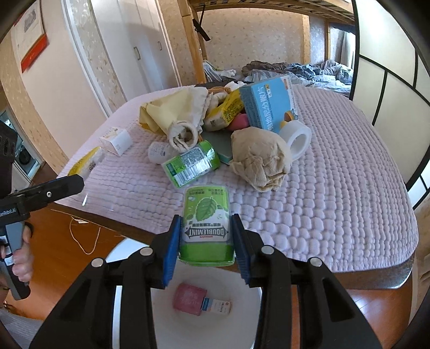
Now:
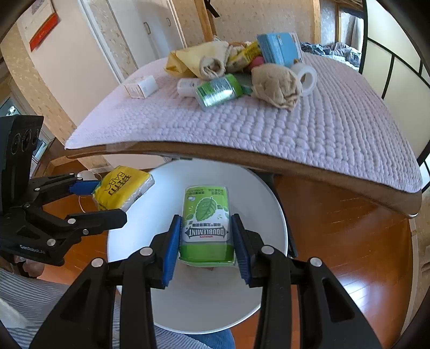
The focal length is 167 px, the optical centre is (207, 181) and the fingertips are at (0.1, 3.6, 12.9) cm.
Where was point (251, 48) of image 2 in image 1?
[232, 102]
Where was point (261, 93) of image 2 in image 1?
[240, 172]
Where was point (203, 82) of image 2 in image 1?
[173, 153]
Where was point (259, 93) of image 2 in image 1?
[238, 171]
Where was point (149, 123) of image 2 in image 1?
[120, 196]
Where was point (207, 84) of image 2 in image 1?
[178, 158]
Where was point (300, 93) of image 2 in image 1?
[288, 171]
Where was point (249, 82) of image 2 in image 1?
[229, 150]
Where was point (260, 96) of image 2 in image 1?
[240, 175]
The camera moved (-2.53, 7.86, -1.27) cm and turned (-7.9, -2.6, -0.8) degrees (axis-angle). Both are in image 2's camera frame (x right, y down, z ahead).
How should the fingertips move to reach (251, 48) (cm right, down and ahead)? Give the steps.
Match in image 1: (232, 102)
Lens distortion: too large to triangulate
Depth by eye ≈ 18.6 cm
Right of the camera ≈ 6.7 cm
Down from the camera ≈ -20.2 cm
Offset = (right, down, depth) - fingertips = (6.7, -20.2, 18.6) - (0.1, 3.6, 12.9) = (6.6, -23.8, 5.7) cm
Would the fingertips close on that exact spot? no
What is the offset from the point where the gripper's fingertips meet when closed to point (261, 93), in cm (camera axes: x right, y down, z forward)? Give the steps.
Match in image 1: (240, 172)
Lens distortion: too large to triangulate
Depth by eye ≈ 18.1 cm
Right of the camera ≈ 6.8 cm
Down from the camera ≈ -11.1 cm
Offset = (right, down, depth) - fingertips = (6.8, -11.1, 18.1) - (0.1, 3.6, 12.9) = (6.7, -14.7, 5.2) cm
Would the fingertips close on that exact spot? no
